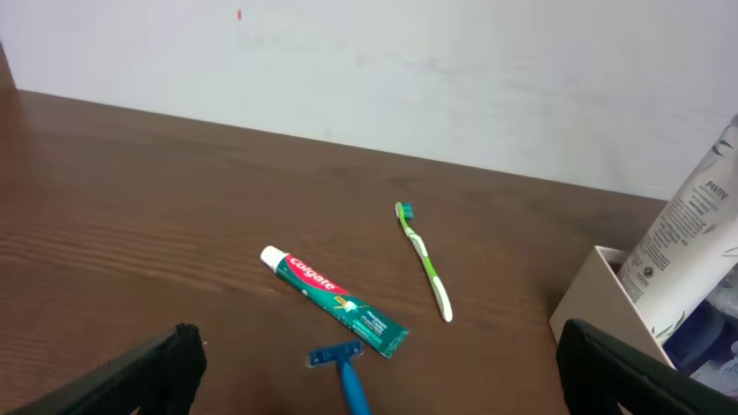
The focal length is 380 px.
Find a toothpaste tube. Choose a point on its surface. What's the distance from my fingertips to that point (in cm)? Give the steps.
Where the fingertips would meet: pixel (368, 340), depth ≈ 9.5 cm
Toothpaste tube: pixel (383, 333), depth ≈ 29.4 cm
Ahead = object depth - fingertip depth = 29.4 - 9.5 = 19.9 cm
Right of the fingertips ≈ 0.9 cm
Down from the fingertips ≈ 6.5 cm
Distance = √(ahead² + right² + down²) = √(19.9² + 0.9² + 6.5²) = 21.0 cm
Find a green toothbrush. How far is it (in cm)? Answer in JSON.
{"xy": [404, 209], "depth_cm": 45.4}
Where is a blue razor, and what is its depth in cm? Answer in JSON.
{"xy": [337, 353], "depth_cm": 28.0}
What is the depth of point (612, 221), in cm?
54.7
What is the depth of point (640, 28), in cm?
50.3
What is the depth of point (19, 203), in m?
0.365
